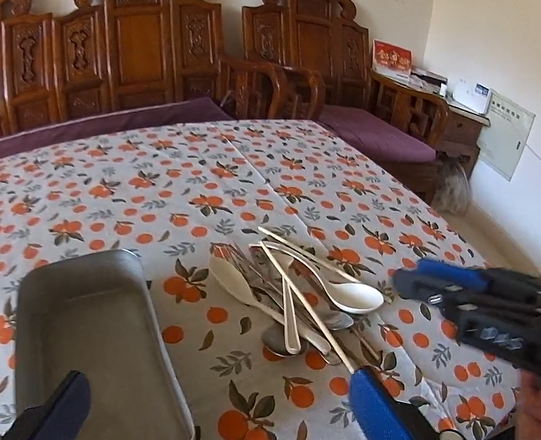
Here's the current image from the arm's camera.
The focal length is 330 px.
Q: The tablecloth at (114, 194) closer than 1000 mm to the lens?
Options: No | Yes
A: Yes
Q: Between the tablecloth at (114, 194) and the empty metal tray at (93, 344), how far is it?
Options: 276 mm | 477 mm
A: 276 mm
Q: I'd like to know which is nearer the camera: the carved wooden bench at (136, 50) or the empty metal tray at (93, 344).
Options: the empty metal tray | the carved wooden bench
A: the empty metal tray
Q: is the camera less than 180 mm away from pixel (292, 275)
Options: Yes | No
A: No
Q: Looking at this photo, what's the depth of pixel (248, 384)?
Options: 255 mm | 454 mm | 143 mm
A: 255 mm
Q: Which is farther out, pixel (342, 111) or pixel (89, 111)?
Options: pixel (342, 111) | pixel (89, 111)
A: pixel (342, 111)
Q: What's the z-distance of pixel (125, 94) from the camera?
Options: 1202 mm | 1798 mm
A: 1202 mm
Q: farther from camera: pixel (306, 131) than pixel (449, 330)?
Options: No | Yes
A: Yes
